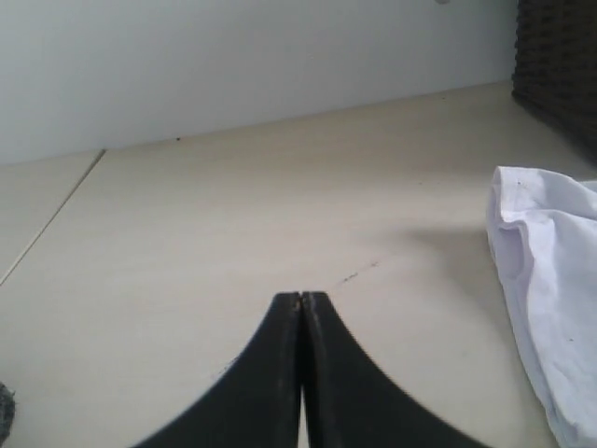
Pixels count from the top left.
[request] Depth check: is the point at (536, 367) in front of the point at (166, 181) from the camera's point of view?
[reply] yes
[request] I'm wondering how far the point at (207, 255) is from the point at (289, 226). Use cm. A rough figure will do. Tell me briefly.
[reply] It's about 8 cm.
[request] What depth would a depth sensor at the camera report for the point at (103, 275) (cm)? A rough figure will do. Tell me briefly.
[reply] 44 cm or so.
